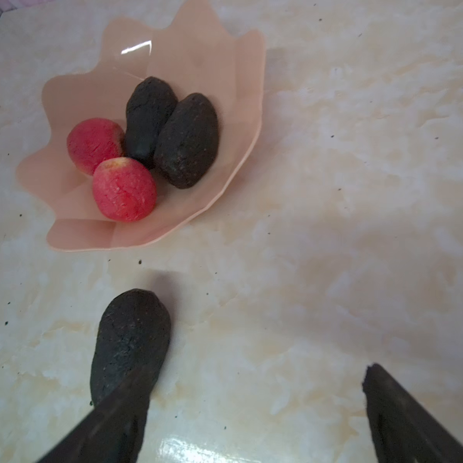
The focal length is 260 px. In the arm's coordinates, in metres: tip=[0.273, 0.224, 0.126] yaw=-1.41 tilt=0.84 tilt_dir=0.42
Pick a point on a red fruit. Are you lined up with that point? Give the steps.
Red fruit: at (124, 188)
Where the gripper would land if lowered vertically: (293, 351)
Offset right in the picture ≈ -0.127 m
Offset up in the picture ≈ 0.120 m
Picture right, in the arm's axes = (cos(yaw), sin(yaw)) = (cos(-1.41), sin(-1.41)) = (0.160, -0.987)
Picture up, in the arm's axes = (-sin(yaw), cos(yaw)) = (0.987, 0.160)
Move = offset right · picture right + offset up · picture up = -0.127 · (0.160, -0.987) + 0.120 · (0.987, 0.160) = (0.098, 0.145) m
Target = tip + move = (0.273, 0.224) + (0.098, 0.145) = (0.371, 0.369) m
Length of the move = √(0.098² + 0.145²) = 0.175 m
Lined up (within 0.02 m)? 0.175 ≥ 0.02, so no
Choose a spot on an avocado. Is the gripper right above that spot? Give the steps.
Avocado: at (186, 151)
Where the gripper would land if lowered vertically: (293, 351)
Offset right in the picture ≈ -0.079 m
Offset up in the picture ≈ 0.153 m
Picture right, in the arm's axes = (cos(yaw), sin(yaw)) = (cos(-1.41), sin(-1.41)) = (0.160, -0.987)
Picture up, in the arm's axes = (-sin(yaw), cos(yaw)) = (0.987, 0.160)
Move = offset right · picture right + offset up · picture up = -0.079 · (0.160, -0.987) + 0.153 · (0.987, 0.160) = (0.138, 0.102) m
Target = tip + move = (0.273, 0.224) + (0.138, 0.102) = (0.411, 0.326) m
Length of the move = √(0.138² + 0.102²) = 0.172 m
Lined up (within 0.02 m)? 0.172 ≥ 0.02, so no
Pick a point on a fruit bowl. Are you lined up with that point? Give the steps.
Fruit bowl: at (206, 61)
Where the gripper would land if lowered vertically: (293, 351)
Offset right in the picture ≈ -0.072 m
Offset up in the picture ≈ 0.265 m
Picture right, in the arm's axes = (cos(yaw), sin(yaw)) = (cos(-1.41), sin(-1.41)) = (0.160, -0.987)
Picture up, in the arm's axes = (-sin(yaw), cos(yaw)) = (0.987, 0.160)
Move = offset right · picture right + offset up · picture up = -0.072 · (0.160, -0.987) + 0.265 · (0.987, 0.160) = (0.250, 0.113) m
Target = tip + move = (0.273, 0.224) + (0.250, 0.113) = (0.523, 0.337) m
Length of the move = √(0.250² + 0.113²) = 0.274 m
Lined up (within 0.02 m)? 0.274 ≥ 0.02, so no
